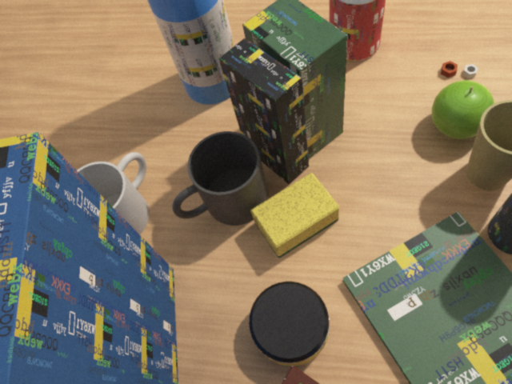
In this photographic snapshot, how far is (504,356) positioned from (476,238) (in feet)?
0.417

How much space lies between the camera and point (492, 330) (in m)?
0.474

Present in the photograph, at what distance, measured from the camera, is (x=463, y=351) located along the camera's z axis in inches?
18.45

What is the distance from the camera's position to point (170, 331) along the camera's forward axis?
0.508 m

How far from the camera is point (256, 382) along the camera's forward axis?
0.493 metres

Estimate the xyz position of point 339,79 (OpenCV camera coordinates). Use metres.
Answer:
(0.094, -0.126, 0.516)

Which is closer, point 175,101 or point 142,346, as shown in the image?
point 142,346

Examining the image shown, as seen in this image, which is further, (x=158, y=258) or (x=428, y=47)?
(x=428, y=47)

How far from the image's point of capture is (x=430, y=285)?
0.503m

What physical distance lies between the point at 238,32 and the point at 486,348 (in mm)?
557

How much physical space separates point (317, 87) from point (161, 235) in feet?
0.879

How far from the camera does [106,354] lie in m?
0.342

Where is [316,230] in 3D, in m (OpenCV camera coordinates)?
(0.072, 0.045, 0.545)

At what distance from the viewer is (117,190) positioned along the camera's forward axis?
0.615m

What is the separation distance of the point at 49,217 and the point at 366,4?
0.466m

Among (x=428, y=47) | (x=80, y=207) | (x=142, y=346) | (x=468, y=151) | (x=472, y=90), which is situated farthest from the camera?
(x=428, y=47)

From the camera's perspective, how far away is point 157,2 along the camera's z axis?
0.518 m
